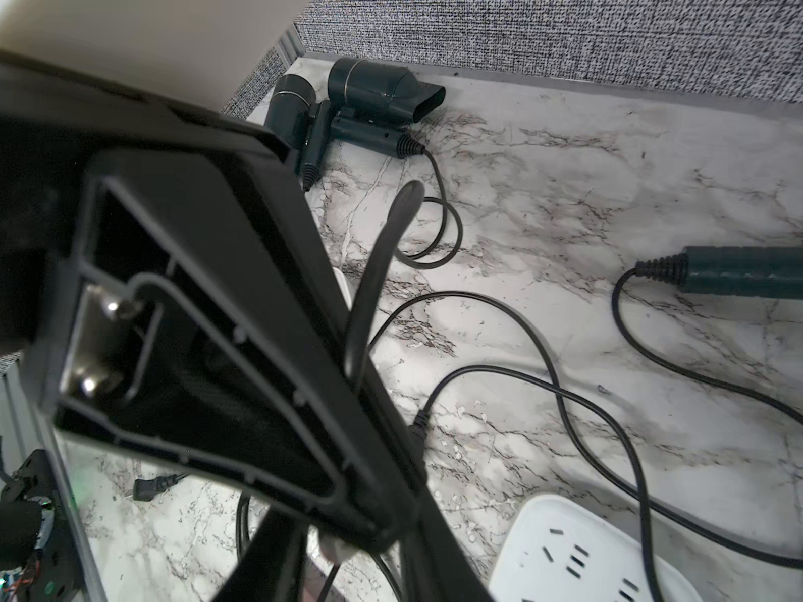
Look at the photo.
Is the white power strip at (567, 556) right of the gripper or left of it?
It's right for the white power strip at (567, 556).
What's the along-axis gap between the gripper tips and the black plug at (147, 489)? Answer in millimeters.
Looks like 172 mm.
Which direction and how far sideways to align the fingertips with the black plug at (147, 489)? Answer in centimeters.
Approximately 22.5 cm to the left.
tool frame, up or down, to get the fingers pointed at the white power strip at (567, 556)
It's down in the gripper's frame.
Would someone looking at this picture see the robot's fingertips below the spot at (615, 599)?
No.
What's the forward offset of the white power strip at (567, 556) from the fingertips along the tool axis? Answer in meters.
Still 0.058 m.
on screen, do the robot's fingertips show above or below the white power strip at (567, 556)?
In the frame, the robot's fingertips are above the white power strip at (567, 556).
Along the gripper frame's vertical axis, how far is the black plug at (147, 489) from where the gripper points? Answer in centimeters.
You'd move 25.3 cm down.
